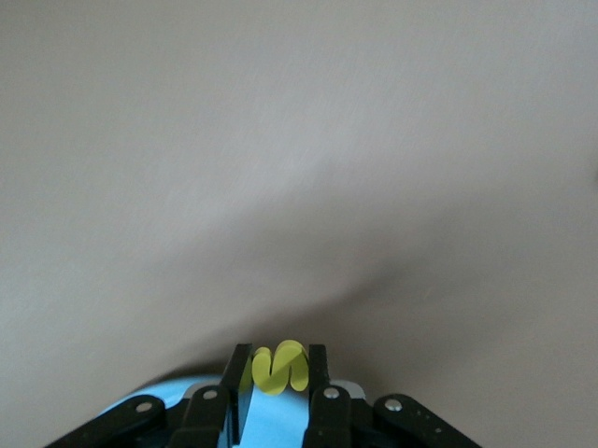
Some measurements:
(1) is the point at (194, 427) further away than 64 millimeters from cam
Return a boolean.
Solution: true
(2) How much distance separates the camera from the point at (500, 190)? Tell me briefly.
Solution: I'd estimate 205 millimeters.
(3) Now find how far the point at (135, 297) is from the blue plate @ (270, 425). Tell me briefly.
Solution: About 109 millimeters apart.
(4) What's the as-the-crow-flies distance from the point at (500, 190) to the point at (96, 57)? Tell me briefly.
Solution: ~240 millimeters
